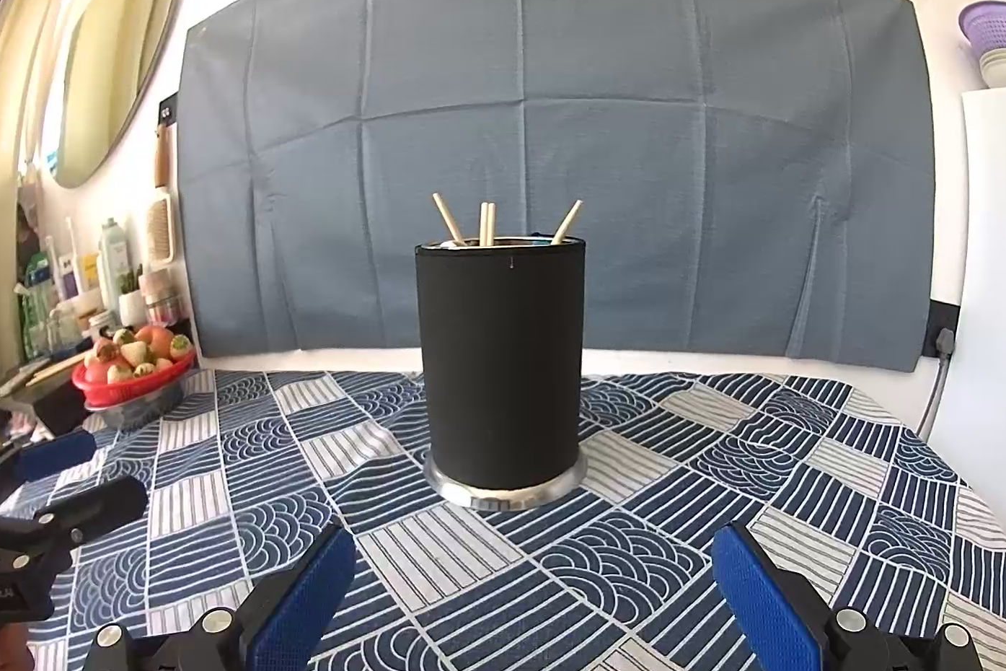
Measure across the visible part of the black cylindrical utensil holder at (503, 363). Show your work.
Physical size: about 9.7 cm
Edges: (424, 373), (580, 373)
Apparent size = 580 - 424 = 156 px
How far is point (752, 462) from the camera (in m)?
0.318
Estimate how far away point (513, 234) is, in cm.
49.3
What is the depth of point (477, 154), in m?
0.457
